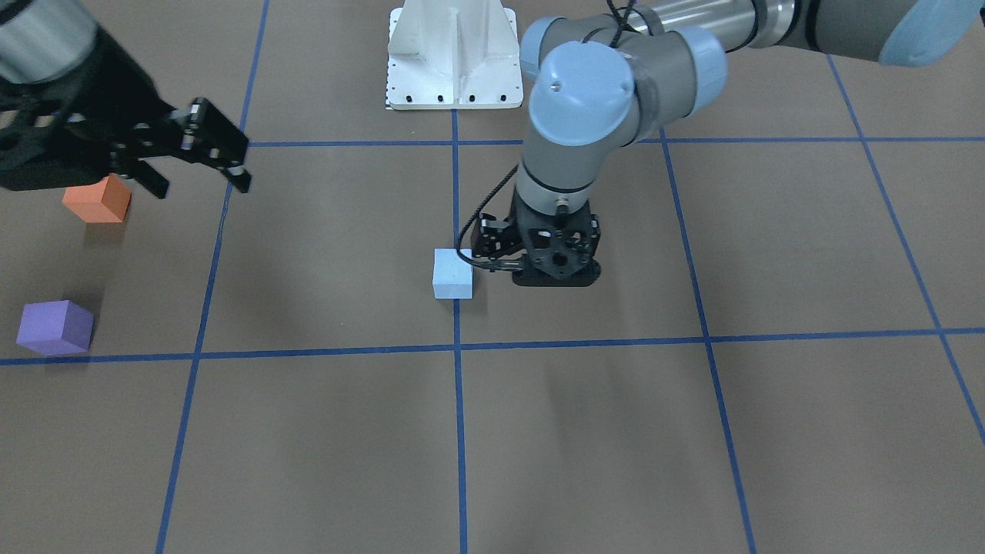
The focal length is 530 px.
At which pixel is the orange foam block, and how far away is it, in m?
(106, 199), 0.859 m
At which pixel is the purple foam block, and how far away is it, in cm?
(48, 328), 75.3 cm
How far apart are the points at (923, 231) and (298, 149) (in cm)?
114.9
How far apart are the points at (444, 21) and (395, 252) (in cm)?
41.2
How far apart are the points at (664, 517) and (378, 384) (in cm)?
45.5
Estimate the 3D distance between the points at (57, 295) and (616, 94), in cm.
91.4
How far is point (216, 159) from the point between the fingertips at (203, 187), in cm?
7.4
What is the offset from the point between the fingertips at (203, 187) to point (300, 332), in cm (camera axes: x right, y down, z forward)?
-1.2, 17.4, 30.1
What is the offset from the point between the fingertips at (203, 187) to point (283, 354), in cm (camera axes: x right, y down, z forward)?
-3.2, 20.7, 28.2
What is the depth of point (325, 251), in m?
0.891
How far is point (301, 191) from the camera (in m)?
0.935
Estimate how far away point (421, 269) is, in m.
0.881
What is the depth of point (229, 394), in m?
0.786
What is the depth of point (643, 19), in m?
0.575
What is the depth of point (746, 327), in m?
0.875
